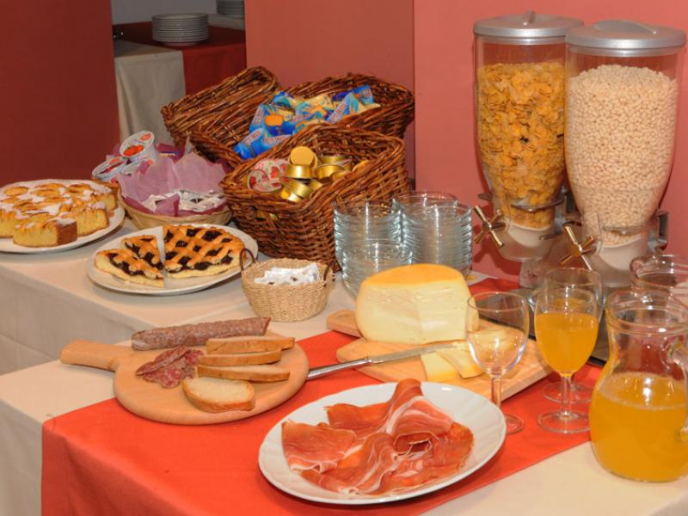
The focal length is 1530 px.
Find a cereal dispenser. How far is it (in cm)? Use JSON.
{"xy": [522, 130], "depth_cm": 229.2}
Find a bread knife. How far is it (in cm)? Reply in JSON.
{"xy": [377, 359], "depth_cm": 216.6}
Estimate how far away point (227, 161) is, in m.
2.821
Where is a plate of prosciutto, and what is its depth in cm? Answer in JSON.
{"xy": [382, 443], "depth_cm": 186.9}
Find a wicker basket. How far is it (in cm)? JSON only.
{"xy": [366, 119], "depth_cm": 280.5}
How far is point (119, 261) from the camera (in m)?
2.569
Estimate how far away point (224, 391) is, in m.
2.048
